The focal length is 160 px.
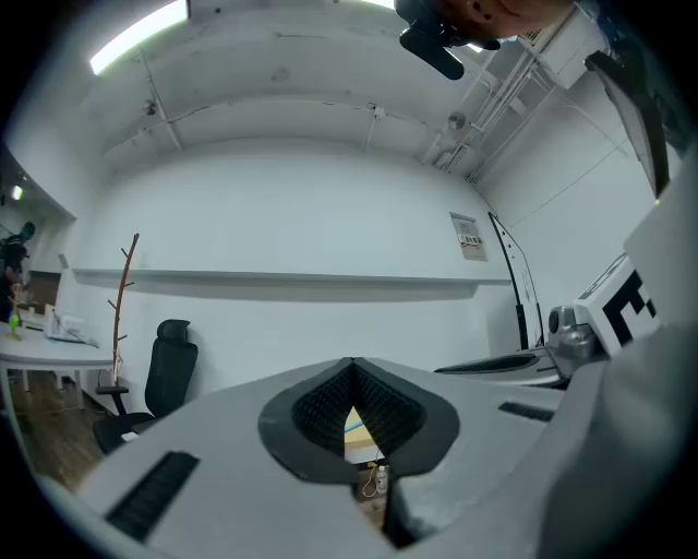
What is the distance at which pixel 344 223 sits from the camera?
4.066ft

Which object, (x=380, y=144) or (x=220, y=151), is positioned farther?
(x=380, y=144)

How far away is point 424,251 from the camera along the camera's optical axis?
1329 millimetres

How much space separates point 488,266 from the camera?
1.489m

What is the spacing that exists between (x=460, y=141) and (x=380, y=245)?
1.898 meters

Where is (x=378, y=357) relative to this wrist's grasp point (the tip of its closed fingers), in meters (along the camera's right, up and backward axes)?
(0.207, -0.540, -1.040)

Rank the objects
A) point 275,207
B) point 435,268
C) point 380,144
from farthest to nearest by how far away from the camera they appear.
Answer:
1. point 380,144
2. point 435,268
3. point 275,207

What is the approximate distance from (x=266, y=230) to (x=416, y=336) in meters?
1.420

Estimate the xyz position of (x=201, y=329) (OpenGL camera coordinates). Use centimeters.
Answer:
(-108.5, -37.2, -92.9)

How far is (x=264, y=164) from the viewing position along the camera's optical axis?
127.4 cm

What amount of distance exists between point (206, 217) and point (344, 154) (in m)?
1.454

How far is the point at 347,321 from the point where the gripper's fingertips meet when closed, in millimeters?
1104

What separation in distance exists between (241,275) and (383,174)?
1621 mm

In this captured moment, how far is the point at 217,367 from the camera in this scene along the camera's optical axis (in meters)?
0.885

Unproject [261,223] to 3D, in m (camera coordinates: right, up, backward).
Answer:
(-0.656, 0.407, -1.096)

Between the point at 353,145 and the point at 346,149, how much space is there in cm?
14.3

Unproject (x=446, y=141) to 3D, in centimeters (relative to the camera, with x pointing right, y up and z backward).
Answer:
(121.2, 172.3, -153.3)

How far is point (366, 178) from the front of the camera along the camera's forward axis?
1.459m

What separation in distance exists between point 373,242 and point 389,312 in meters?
0.565

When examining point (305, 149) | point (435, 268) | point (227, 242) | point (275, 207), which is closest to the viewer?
point (227, 242)

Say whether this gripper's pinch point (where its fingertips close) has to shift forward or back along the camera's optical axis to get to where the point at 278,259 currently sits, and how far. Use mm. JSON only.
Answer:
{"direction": "forward", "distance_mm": 936}

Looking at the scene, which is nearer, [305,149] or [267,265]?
[267,265]

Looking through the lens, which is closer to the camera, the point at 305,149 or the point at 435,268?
the point at 435,268

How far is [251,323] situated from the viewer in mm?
1033

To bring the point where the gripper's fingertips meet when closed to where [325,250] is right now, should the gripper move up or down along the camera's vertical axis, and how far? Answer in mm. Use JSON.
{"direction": "up", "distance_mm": 249}

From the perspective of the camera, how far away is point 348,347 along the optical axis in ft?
3.704

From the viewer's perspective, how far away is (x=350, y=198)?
1331 millimetres
